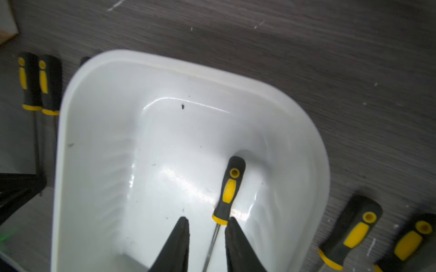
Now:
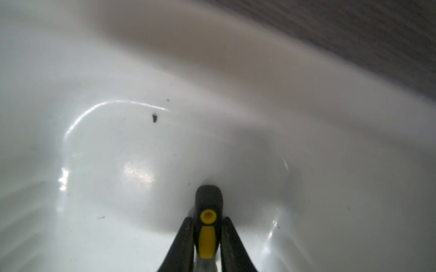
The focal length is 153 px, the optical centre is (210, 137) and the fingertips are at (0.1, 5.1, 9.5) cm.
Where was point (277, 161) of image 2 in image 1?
[257, 135]
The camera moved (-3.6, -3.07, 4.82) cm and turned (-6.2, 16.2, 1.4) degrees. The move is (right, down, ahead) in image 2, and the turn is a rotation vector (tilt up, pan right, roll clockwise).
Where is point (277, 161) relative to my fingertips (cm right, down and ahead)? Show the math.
Match in image 1: (257, 135)
Lens distortion: small
Corrected for the turn = (257, 135) rotated by (6.2, -16.2, -1.4) degrees = (212, 118)
Disparity in x = 212 − 277 = -65 px
Pixels from centre = 212 − 210 = 2 px
Depth = (focal length × move right − pixels from centre × move ahead) ÷ disparity = (153 × (-3.6) − 2 × 4.82) ÷ (-65) = (-550.8 − 9.64) ÷ (-65) = -560.44 ÷ (-65) = 8.6 cm
Right of the camera = (x − centre x) × depth ÷ focal length = (277 − 210) × 8.6 ÷ 153 = 3.8 cm
Down from the camera = (y − centre y) × depth ÷ focal length = (161 − 137) × 8.6 ÷ 153 = 1.3 cm
Offset = (right, down, depth) − fingertips = (3.8, 1.3, 8.6) − (0.1, 5.1, 9.5) = (3.7, -3.8, -0.9) cm
Is that point where the fingertips would close? no
